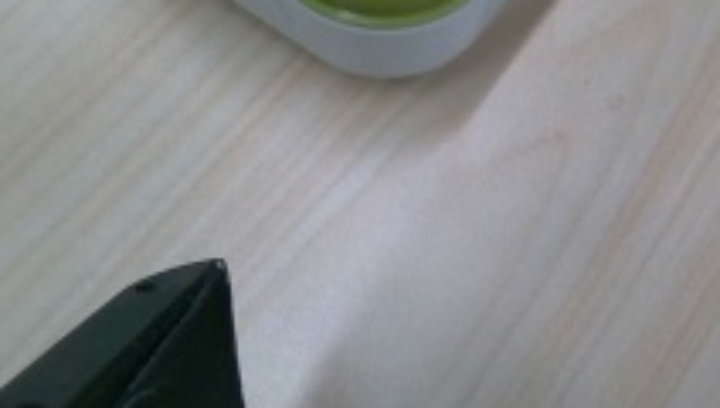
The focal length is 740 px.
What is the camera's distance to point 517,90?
0.16 meters

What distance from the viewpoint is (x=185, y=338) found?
3.38 inches

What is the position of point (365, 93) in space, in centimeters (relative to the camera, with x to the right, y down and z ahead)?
(0.2, -2.3, 16.0)

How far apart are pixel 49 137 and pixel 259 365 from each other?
2.55 inches

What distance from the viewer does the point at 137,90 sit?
0.539ft

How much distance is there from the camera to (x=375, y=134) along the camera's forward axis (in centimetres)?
15.7

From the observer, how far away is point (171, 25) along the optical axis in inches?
6.63

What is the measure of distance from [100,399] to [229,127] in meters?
0.09

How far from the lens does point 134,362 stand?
7.7cm

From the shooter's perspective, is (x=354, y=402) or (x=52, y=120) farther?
(x=52, y=120)

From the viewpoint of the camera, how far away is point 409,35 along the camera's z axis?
0.440ft

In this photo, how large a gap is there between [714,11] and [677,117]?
0.03 m

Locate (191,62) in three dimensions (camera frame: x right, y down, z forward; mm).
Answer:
(-35, -30, 165)

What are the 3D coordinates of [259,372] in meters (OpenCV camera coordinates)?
(-0.019, 0.032, 0.144)

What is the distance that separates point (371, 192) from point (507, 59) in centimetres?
4.2

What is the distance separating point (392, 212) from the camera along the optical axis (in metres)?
0.15

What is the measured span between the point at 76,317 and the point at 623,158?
114mm

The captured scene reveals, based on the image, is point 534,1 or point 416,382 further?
point 534,1

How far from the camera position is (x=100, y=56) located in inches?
6.59

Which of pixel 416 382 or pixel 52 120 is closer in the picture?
pixel 416 382

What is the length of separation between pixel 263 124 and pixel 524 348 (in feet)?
0.23
